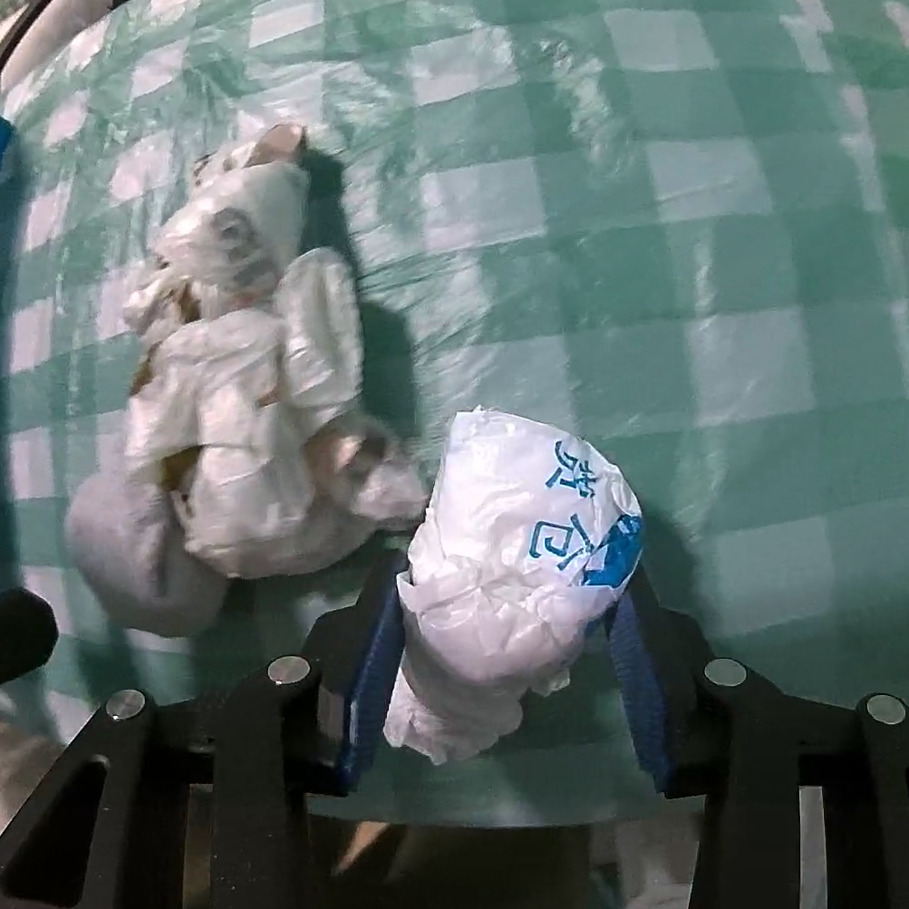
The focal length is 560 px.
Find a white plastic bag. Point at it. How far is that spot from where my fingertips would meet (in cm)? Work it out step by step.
Where the fingertips would meet: at (510, 582), depth: about 12.9 cm
White plastic bag: at (527, 546), depth: about 10.1 cm
Ahead = object depth - fingertip depth = 10.1 - 12.9 = -2.8 cm
Right of the fingertips: about 0.3 cm
Down from the fingertips: about -1.5 cm
Total distance = sqrt(ahead^2 + right^2 + down^2) = sqrt((-2.8)^2 + 0.3^2 + (-1.5)^2) = 3.2 cm
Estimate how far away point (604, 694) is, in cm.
14.8
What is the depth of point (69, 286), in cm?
18.2
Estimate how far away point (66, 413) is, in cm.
17.9
